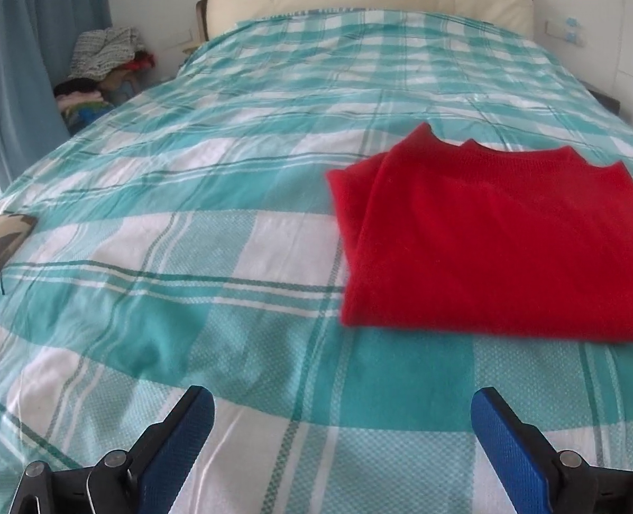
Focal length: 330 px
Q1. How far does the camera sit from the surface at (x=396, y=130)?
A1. 391 millimeters.

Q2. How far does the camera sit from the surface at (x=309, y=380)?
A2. 173 millimeters.

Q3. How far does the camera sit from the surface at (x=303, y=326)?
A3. 202 millimeters.

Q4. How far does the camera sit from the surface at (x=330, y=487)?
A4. 125 millimeters.

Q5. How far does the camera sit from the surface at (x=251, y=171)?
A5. 344 millimeters.

